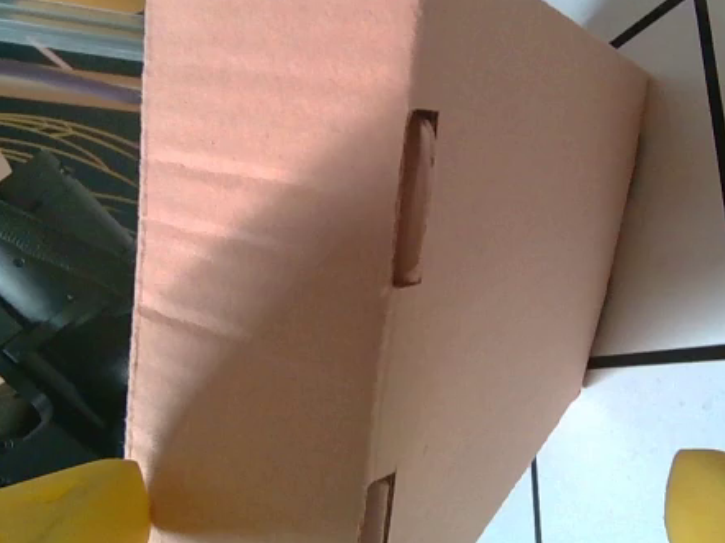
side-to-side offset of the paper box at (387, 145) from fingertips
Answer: 2 mm left
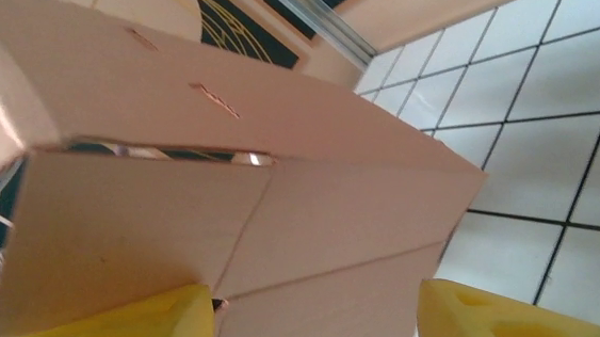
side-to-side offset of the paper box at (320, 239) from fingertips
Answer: 2 mm right
